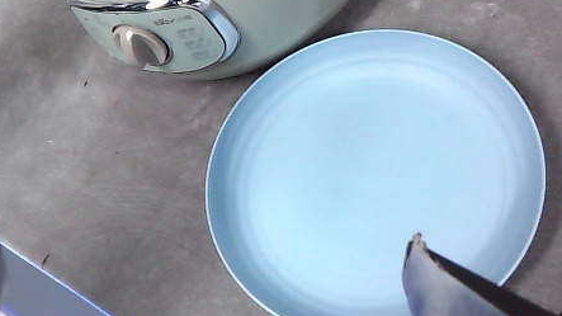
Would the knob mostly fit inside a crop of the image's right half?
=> No.
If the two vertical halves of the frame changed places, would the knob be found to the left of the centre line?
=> No.
